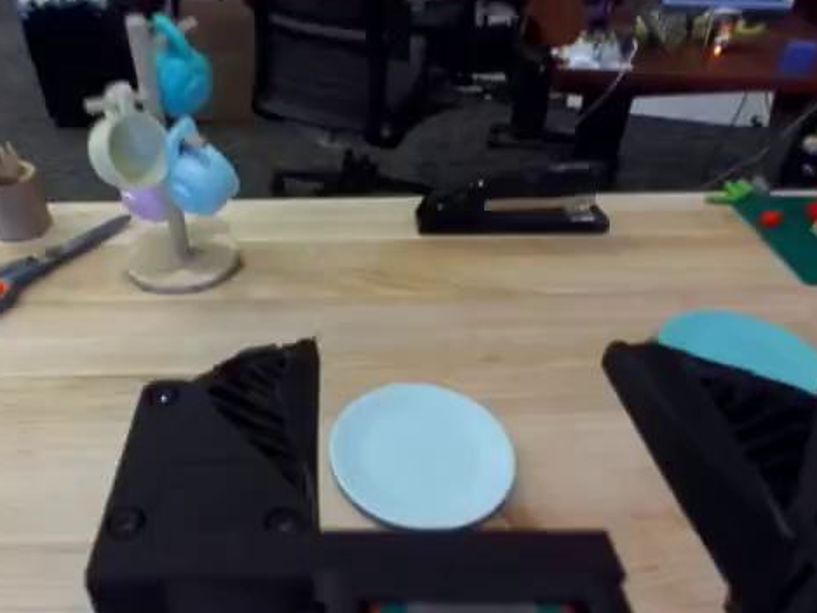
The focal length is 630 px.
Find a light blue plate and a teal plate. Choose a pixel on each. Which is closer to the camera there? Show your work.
Light blue plate: pixel (420, 457), depth ≈ 39.8 cm
Teal plate: pixel (746, 350), depth ≈ 47.3 cm
Comparison: 39.8 < 47.3
Closer to the camera: light blue plate
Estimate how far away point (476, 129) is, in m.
3.092
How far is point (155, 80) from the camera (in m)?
0.484
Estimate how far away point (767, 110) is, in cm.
298.0
